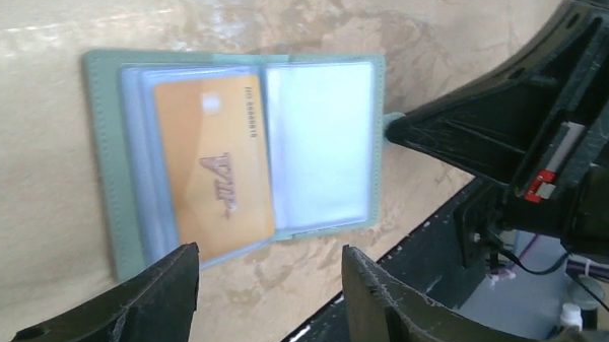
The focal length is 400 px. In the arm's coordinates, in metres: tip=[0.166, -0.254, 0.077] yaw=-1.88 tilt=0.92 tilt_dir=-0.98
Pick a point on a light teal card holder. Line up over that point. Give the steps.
Light teal card holder: at (103, 63)
Going straight down, the gripper lands at: (201, 224)
Gap right in the picture ≈ -0.037 m
Gap up in the picture ≈ 0.072 m
Picture right, in the arm's axes = (cos(yaw), sin(yaw)) = (cos(-1.88), sin(-1.88)) = (-0.304, -0.953)
Picture up, in the arm's axes = (-sin(yaw), cos(yaw)) = (0.953, -0.304)
Move = gap right × picture right + gap up × picture up = -0.037 × (-0.304, -0.953) + 0.072 × (0.953, -0.304) = (0.080, 0.013) m
Goal = tip + move = (0.166, -0.254) + (0.080, 0.013) = (0.246, -0.241) m
Length of the move = √(0.080² + 0.013²) = 0.081 m
Lined up to begin with (within 0.02 m)? 0.081 ≥ 0.02, so no
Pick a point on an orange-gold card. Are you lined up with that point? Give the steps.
Orange-gold card: at (210, 119)
Going straight down, the gripper lands at: (201, 224)
Gap right in the picture ≈ 0.006 m
Gap up in the picture ≈ 0.050 m
Picture right, in the arm's axes = (cos(yaw), sin(yaw)) = (cos(-1.88), sin(-1.88)) = (-0.304, -0.953)
Picture up, in the arm's axes = (-sin(yaw), cos(yaw)) = (0.953, -0.304)
Move = gap right × picture right + gap up × picture up = 0.006 × (-0.304, -0.953) + 0.050 × (0.953, -0.304) = (0.046, -0.021) m
Goal = tip + move = (0.166, -0.254) + (0.046, -0.021) = (0.212, -0.275) m
Length of the move = √(0.046² + (-0.021)²) = 0.051 m
Lined up (within 0.02 m)? 0.051 ≥ 0.02, so no
